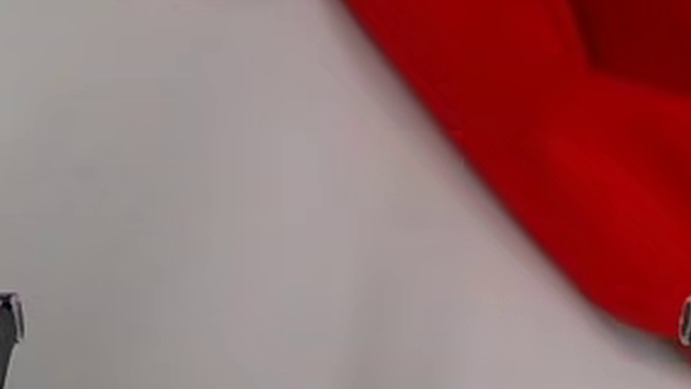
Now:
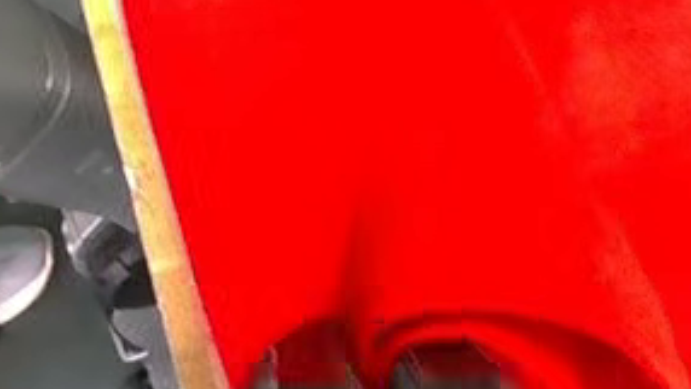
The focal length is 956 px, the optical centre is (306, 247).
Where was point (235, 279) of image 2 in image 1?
moved
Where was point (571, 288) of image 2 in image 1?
moved
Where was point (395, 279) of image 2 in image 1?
moved
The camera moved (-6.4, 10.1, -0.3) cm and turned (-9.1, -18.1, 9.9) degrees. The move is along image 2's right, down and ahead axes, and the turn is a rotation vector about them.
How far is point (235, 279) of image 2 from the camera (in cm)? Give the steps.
In image 1: it moved, so can't triangulate
Estimated depth ≈ 11.1 cm
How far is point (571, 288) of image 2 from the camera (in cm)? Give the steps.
In image 1: it moved, so can't triangulate
Estimated depth ≈ 9.0 cm
